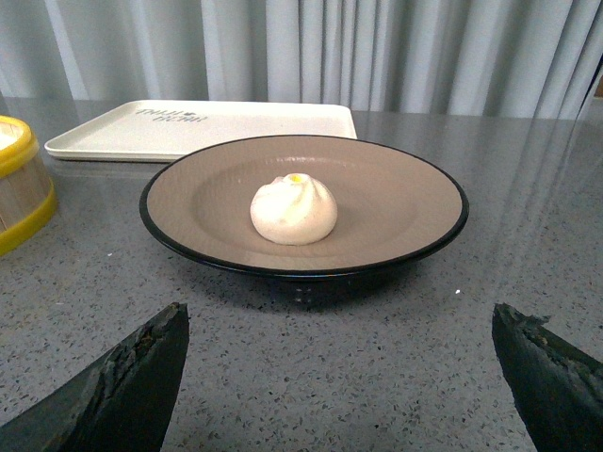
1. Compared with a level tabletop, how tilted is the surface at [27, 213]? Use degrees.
87°
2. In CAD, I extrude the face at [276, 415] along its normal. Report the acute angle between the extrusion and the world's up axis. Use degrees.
0°
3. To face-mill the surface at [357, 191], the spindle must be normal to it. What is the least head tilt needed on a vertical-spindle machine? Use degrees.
14°
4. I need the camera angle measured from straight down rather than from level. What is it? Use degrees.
60°
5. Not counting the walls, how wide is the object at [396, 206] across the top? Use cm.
20.0 centimeters
